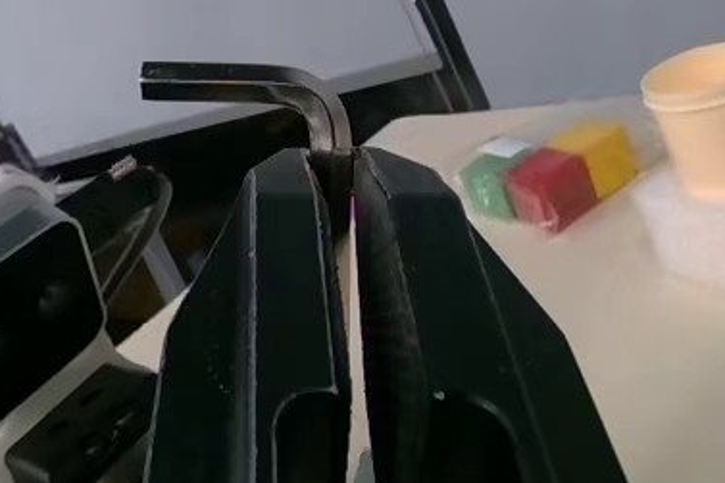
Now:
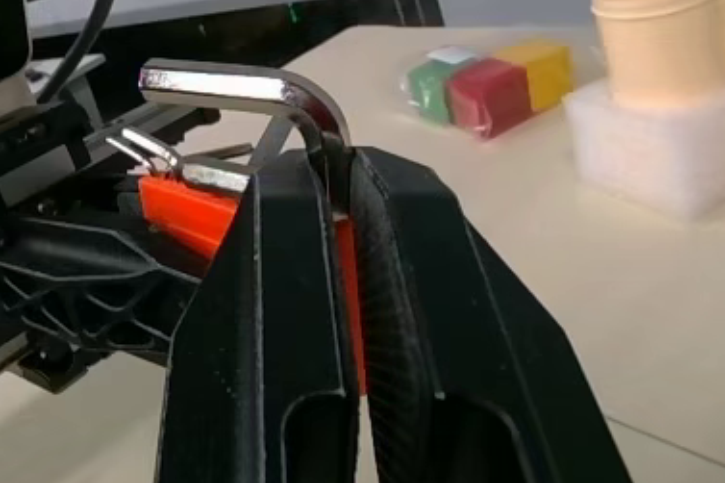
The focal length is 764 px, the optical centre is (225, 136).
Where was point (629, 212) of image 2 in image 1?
[722, 306]
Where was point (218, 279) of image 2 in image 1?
on the gripper
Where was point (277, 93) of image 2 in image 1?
moved
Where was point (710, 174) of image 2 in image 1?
out of view
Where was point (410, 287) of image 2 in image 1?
on the gripper
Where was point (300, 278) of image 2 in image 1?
on the gripper
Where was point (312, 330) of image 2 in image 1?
on the gripper
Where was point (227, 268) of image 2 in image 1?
on the gripper
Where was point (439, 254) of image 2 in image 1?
on the gripper
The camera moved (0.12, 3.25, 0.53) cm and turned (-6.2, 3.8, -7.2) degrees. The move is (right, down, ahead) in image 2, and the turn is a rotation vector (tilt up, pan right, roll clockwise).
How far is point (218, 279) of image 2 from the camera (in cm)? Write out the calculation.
Match in image 1: it moves with the camera, so can't triangulate
Estimated depth ≈ 7.2 cm
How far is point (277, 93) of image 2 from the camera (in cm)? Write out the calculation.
Match in image 1: it moved, so can't triangulate
Estimated depth ≈ 10.4 cm
